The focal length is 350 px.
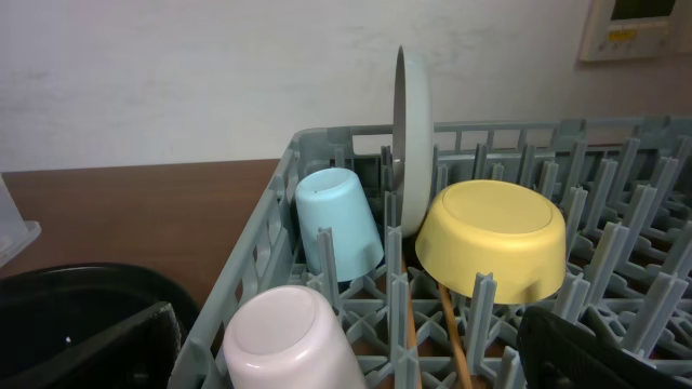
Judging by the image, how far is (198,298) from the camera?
343 mm

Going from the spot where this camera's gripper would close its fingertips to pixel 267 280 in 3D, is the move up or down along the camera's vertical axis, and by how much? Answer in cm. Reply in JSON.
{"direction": "down", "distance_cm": 3.4}

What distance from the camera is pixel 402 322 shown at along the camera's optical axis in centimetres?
23.8

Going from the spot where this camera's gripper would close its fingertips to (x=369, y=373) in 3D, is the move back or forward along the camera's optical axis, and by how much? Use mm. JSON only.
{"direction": "forward", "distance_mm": 156}

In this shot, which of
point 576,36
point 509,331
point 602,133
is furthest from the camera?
point 576,36

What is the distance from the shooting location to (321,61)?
21.93 inches

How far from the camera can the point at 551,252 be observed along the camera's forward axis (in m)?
0.24

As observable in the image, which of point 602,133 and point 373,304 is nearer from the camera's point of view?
point 373,304

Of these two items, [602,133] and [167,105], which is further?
[167,105]

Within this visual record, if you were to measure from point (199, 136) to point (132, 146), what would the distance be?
0.434ft

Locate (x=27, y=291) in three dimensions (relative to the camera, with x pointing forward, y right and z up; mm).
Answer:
(356, -323, -100)

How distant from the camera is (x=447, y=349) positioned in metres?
0.26

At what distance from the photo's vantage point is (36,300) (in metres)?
0.35

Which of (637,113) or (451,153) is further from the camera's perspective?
(637,113)

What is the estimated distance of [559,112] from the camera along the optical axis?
581 mm

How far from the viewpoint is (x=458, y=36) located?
530mm

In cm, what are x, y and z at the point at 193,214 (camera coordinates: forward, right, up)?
(48.8, -20.9, -2.9)

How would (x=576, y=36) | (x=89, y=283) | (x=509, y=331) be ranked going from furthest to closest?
(x=576, y=36) > (x=89, y=283) > (x=509, y=331)

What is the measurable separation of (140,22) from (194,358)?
0.56m

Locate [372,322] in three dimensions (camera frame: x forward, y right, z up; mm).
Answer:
(286, 24, -105)

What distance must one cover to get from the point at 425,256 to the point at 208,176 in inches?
17.08

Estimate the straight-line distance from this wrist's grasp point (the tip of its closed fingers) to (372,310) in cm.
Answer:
21.6

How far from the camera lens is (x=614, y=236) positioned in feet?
0.81

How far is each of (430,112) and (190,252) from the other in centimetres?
31.4

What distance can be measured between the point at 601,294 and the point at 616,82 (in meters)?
0.44

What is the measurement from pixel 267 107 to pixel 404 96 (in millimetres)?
377

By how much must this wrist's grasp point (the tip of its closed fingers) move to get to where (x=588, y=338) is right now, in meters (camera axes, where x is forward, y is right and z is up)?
(-0.023, 0.051, 0.005)
